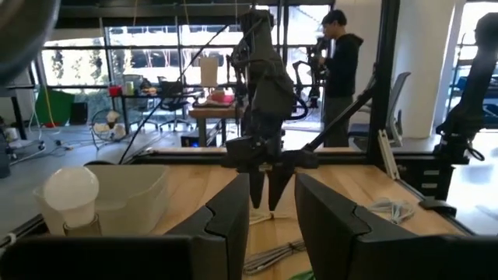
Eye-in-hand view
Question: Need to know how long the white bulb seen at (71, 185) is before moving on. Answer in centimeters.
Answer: Approximately 7.3 cm

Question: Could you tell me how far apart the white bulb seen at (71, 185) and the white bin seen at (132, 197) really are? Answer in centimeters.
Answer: Approximately 11.2 cm

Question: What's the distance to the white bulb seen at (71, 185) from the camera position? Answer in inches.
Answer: Approximately 11.7 in

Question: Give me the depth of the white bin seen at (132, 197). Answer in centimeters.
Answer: Approximately 39.9 cm

